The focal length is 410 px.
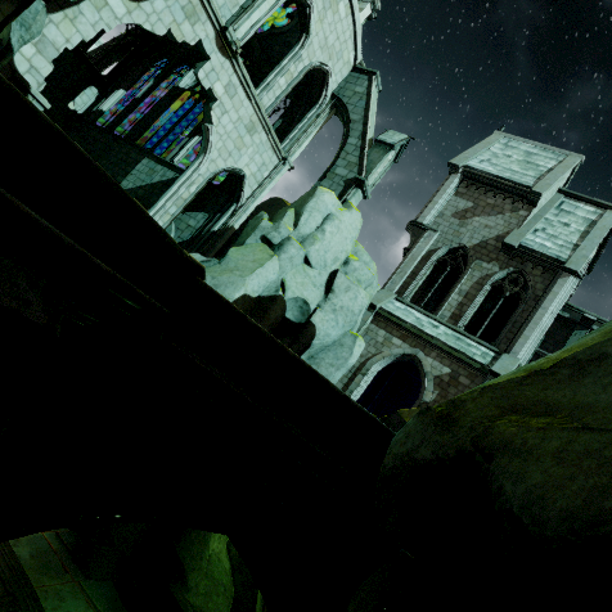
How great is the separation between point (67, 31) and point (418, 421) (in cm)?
1465

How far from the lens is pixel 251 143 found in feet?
63.1

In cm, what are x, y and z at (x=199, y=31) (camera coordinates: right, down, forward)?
(-359, -942, 1559)

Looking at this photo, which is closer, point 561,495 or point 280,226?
point 561,495

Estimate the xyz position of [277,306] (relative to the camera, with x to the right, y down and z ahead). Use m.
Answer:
(-1.03, 0.10, 15.72)

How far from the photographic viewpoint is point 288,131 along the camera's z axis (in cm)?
2166

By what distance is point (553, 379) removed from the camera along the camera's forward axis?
4.01 metres

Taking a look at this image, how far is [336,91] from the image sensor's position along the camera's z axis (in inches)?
859

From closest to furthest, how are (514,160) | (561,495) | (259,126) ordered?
(561,495)
(259,126)
(514,160)

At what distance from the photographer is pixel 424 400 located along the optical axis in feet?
58.0

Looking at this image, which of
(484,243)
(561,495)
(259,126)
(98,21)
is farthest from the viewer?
(484,243)

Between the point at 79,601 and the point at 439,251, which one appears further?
the point at 439,251

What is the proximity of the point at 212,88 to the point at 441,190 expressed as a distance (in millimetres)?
12964

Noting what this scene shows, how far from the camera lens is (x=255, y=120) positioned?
1885cm

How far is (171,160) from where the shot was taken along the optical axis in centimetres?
2396

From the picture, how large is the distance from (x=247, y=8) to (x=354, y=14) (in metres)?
6.80

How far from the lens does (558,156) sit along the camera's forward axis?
24.2 m

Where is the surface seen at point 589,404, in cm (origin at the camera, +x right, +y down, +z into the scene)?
(255, 89, 344)

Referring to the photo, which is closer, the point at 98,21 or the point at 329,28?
the point at 98,21

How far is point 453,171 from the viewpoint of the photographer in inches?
926

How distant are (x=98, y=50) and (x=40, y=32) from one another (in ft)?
76.7

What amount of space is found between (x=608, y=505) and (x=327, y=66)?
22316 mm

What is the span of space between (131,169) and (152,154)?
1.40 metres
